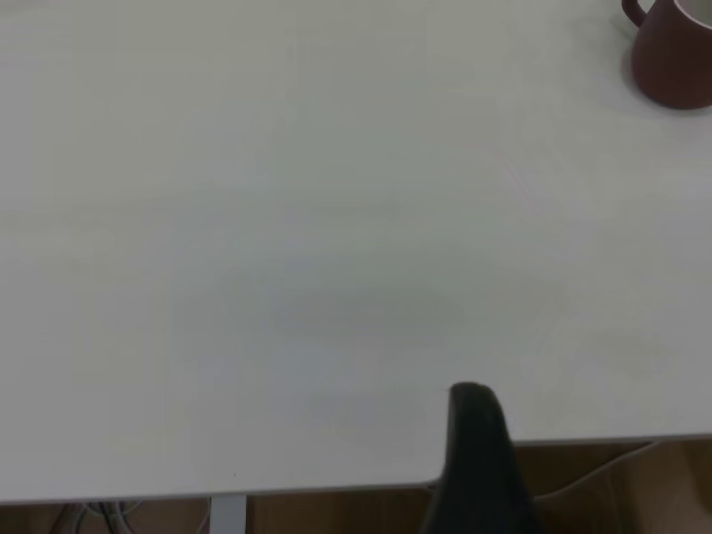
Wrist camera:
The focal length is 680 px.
[request] I want to know how far the point at x=552, y=136 is from the camera. Use meters.
[reply] 0.562
[request] Work out how far the point at x=287, y=356 is from the camera's viewpoint. Use meters.
[reply] 0.483
[request] Estimate how far from the lens the point at x=274, y=165 is. Use meters.
[reply] 0.548
[request] Estimate the distance between the camera and the point at x=362, y=199. Use meters.
[reply] 0.536
[request] How far does the camera sit from the point at x=229, y=69, in meters?
[reply] 0.586
[request] For this image, is the point at x=434, y=104 less than 0.3 m away from the camera? Answer yes or no.
[reply] No.
[request] camera to the point at x=245, y=194 distance pls
Use meters.
[reply] 0.537
[request] Distance from the point at x=552, y=136 to the point at x=362, y=199, in meters?
[reply] 0.167
